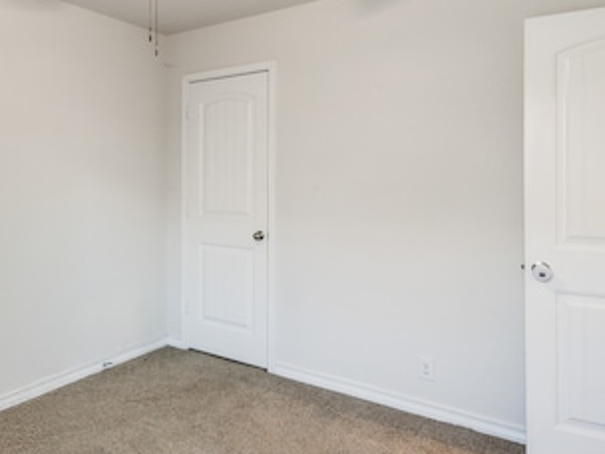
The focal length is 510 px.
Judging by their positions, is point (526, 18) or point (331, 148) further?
point (331, 148)

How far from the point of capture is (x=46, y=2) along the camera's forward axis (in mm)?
2794

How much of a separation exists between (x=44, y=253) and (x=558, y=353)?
8.90ft

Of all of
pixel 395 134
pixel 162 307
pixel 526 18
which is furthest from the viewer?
pixel 162 307

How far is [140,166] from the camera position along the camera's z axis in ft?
11.8

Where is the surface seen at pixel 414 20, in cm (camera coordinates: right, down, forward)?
(60, -116, 291)

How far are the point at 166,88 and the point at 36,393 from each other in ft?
7.49

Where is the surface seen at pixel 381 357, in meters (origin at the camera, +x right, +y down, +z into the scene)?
(0.41, 0.73, 3.17)

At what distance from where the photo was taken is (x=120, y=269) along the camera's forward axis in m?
3.49

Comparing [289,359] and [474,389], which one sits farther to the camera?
[289,359]

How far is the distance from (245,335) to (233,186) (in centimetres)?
104

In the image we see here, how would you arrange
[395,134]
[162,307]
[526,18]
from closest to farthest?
1. [526,18]
2. [395,134]
3. [162,307]

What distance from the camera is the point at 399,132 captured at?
300 cm

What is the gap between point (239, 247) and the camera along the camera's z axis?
3620 mm

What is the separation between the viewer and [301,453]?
260 centimetres

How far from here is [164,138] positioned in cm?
380

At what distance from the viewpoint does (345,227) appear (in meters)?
3.21

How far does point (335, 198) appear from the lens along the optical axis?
10.6 feet

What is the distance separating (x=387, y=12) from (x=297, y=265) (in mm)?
1623

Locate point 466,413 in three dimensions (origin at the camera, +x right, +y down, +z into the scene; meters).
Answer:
(0.81, 0.95, 2.97)

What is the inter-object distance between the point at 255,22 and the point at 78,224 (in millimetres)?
1798

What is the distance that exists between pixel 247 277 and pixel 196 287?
48 cm
